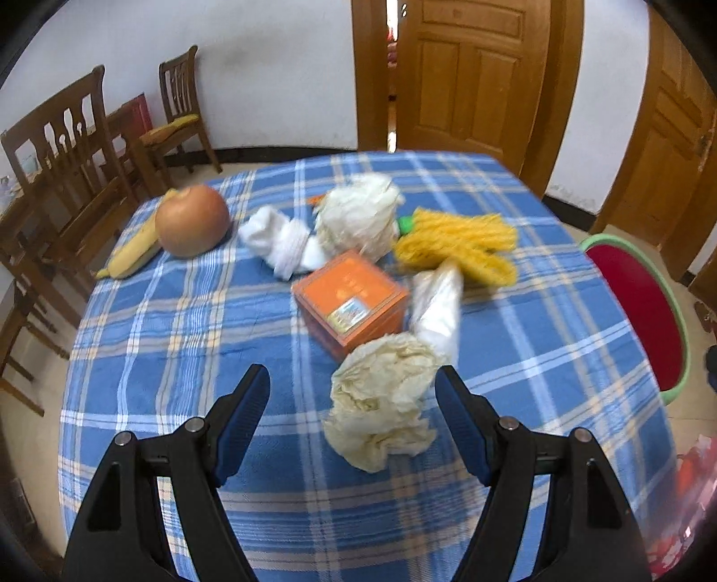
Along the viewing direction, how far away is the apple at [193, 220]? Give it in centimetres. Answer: That's 19.8 cm.
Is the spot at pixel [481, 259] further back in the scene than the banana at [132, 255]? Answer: no
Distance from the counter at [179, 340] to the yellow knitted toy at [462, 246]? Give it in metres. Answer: Around 0.211 m, point to point.
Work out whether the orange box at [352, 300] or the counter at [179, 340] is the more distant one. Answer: The more distant is the counter.
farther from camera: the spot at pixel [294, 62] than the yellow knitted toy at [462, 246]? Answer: yes
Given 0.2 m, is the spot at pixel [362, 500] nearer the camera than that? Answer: yes
